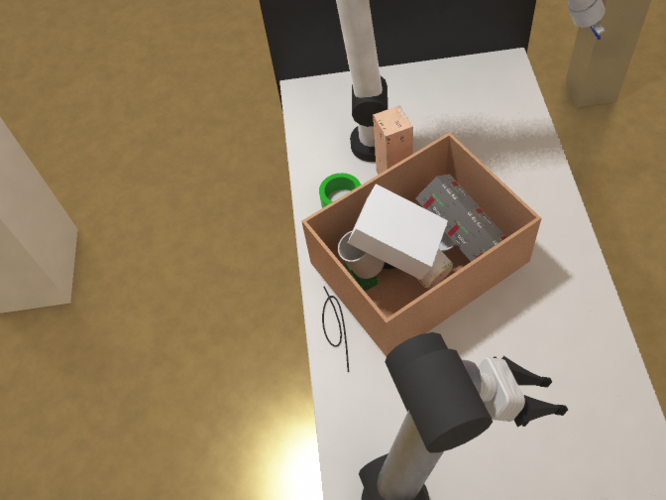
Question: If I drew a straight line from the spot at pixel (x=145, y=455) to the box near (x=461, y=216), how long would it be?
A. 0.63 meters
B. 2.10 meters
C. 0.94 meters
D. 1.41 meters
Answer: D. 1.41 meters

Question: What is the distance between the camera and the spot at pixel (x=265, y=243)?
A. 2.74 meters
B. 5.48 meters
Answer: A. 2.74 meters

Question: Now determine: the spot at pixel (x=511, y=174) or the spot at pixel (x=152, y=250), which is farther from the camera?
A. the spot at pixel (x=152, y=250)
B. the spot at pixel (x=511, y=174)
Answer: A. the spot at pixel (x=152, y=250)

